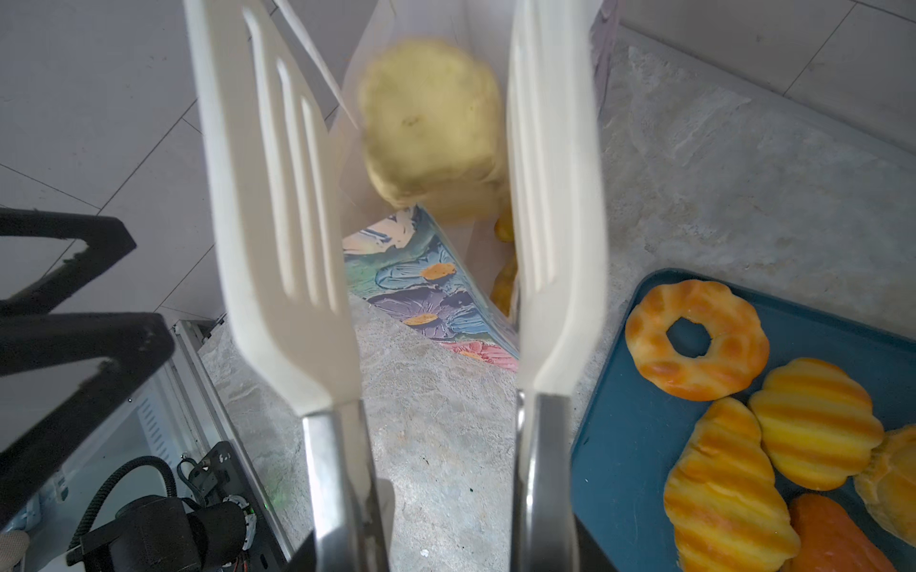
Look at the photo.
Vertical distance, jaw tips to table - 26.9 cm
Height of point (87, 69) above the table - 23.4 cm
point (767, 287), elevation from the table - 0.0 cm
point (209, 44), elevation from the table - 34.1 cm
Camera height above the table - 36.8 cm
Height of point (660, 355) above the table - 3.0 cm
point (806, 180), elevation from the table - 0.0 cm
